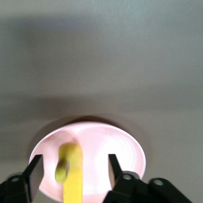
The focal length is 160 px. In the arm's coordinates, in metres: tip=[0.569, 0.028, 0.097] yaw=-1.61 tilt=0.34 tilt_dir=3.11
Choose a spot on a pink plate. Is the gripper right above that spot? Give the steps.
Pink plate: pixel (123, 145)
Where the gripper would land: (78, 113)
Offset right in the picture ≈ 0.071 m
Offset up in the picture ≈ -0.055 m
Picture right, in the arm's axes = (cos(yaw), sin(yaw)) = (cos(-1.61), sin(-1.61)) = (-0.039, -0.999)
Picture up, in the arm's axes = (-sin(yaw), cos(yaw)) = (0.999, -0.039)
Move = offset right * picture right + offset up * picture up = 0.071 * (-0.039, -0.999) + (-0.055) * (0.999, -0.039) = (-0.058, -0.069) m
Target = tip + move = (0.569, 0.028) + (-0.058, -0.069) = (0.511, -0.041) m
Distance to move = sqrt((-0.058)^2 + (-0.069)^2) = 0.090 m
Lined up (within 0.02 m)? 0.090 >= 0.02, so no
